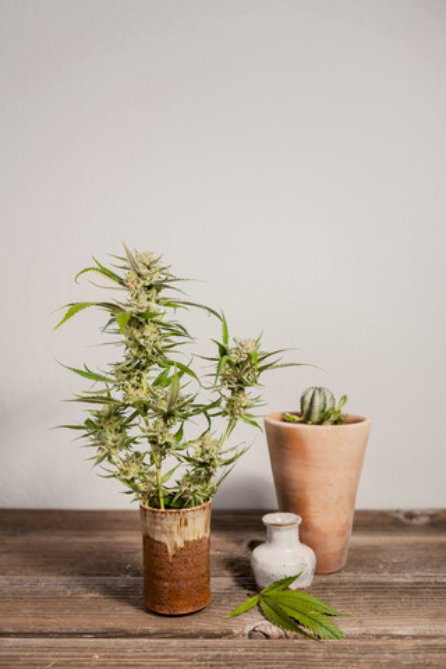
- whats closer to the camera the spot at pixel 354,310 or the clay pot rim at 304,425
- the clay pot rim at 304,425
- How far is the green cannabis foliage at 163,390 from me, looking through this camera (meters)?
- 0.888 meters
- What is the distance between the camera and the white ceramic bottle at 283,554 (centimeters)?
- 93.1 centimeters
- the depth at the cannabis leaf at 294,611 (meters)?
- 0.879 meters
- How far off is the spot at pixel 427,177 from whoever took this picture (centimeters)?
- 121.8 centimeters
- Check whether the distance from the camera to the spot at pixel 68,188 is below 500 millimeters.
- no
